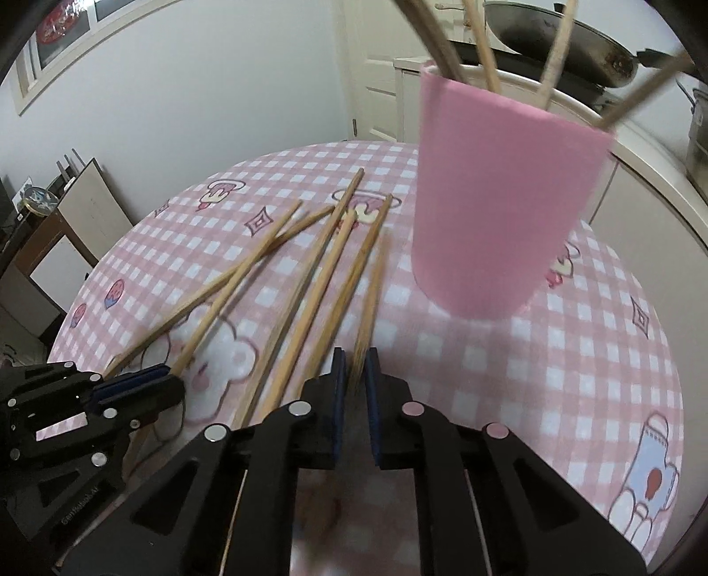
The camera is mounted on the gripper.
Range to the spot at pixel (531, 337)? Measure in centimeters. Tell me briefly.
About 12.2 cm from the camera.
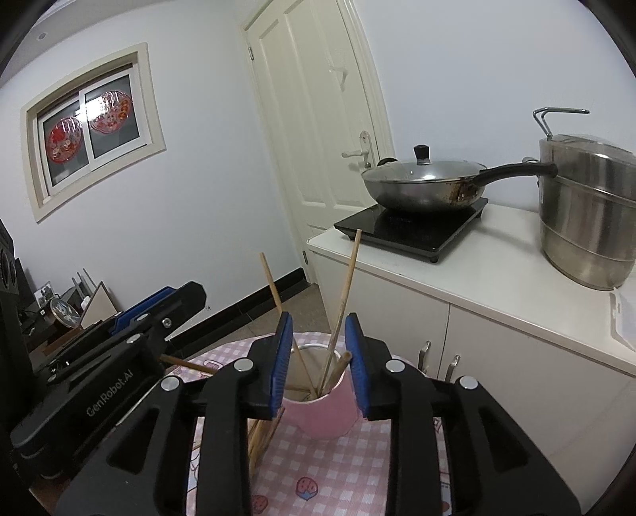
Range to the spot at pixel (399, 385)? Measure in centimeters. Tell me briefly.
About 6.8 cm from the camera.
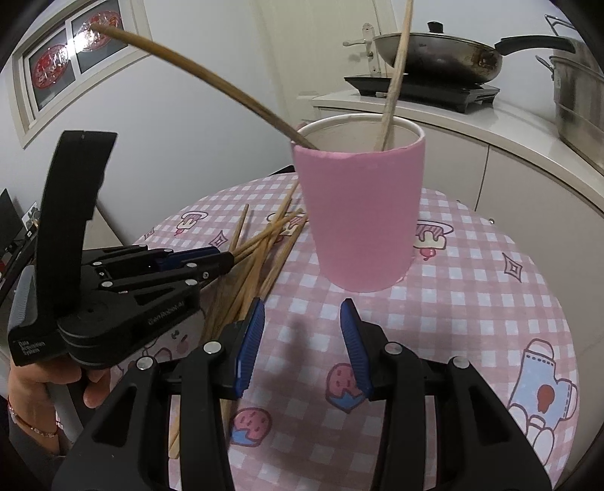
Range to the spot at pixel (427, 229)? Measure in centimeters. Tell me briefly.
About 19.8 cm from the camera.
